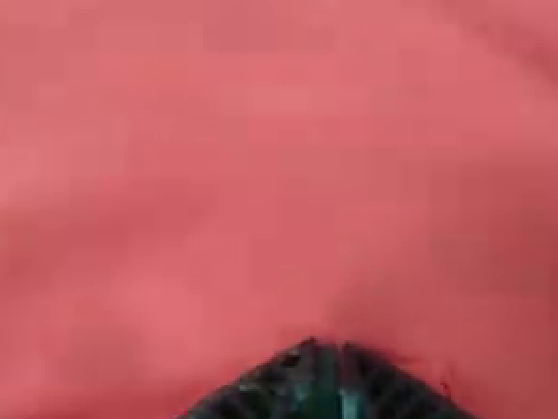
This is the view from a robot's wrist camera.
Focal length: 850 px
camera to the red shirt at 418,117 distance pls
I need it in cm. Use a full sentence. In camera coordinates, the red shirt at 418,117 has a depth of 11.4 centimeters.
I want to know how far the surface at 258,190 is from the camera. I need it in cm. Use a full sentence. From the lens, the surface at 258,190 is about 12.2 centimeters away.
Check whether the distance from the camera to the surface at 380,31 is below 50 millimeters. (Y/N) N
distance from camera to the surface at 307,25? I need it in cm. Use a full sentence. The surface at 307,25 lies at roughly 11.3 centimeters from the camera.
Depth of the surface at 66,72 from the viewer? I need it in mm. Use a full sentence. In camera coordinates, the surface at 66,72 has a depth of 119 millimeters.
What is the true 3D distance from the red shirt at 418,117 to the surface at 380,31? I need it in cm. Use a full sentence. The surface at 380,31 lies at a distance from the red shirt at 418,117 of about 1.2 centimeters.
